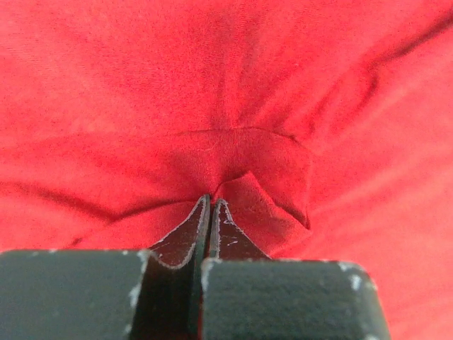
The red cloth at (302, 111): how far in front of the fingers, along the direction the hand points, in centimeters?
approximately 3.9 centimeters

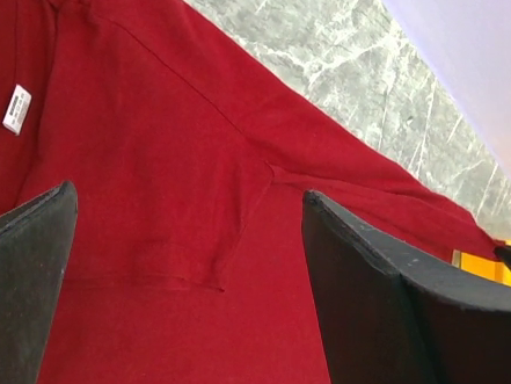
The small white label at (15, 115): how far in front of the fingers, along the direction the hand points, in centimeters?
approximately 10.8 centimeters

